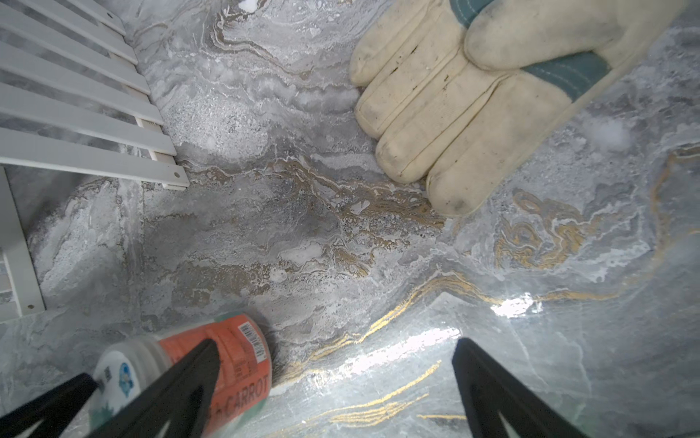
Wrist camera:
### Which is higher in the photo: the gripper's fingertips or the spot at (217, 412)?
The gripper's fingertips.

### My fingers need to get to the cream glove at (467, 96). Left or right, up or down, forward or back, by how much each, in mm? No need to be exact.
85 mm to the right, 80 mm up, 118 mm forward.

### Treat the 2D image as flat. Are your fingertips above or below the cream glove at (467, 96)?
Below.

